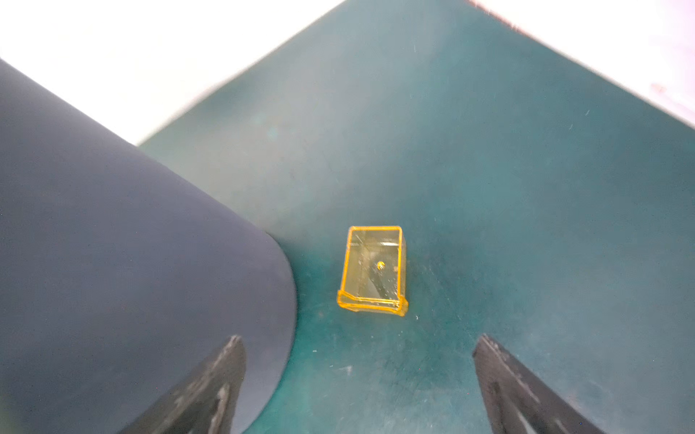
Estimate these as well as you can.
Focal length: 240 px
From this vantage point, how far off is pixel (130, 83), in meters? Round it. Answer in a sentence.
I'd say 0.37 metres.
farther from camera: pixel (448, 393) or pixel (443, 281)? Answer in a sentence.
The more distant is pixel (443, 281).
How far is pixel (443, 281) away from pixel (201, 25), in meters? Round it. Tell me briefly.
Just about 0.45 metres.
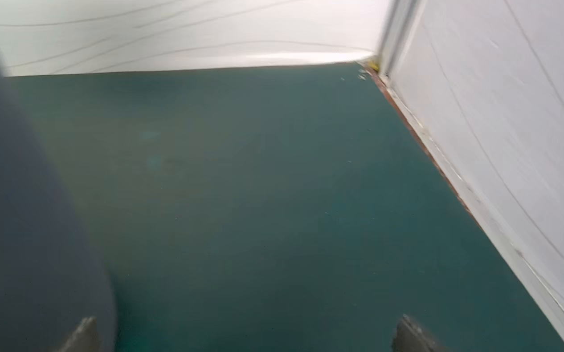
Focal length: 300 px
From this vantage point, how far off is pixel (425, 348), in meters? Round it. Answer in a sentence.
I'd say 0.09 metres.
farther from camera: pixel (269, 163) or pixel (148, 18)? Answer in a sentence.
The more distant is pixel (148, 18).
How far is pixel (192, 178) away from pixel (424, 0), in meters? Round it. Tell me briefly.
Just about 0.38 metres.
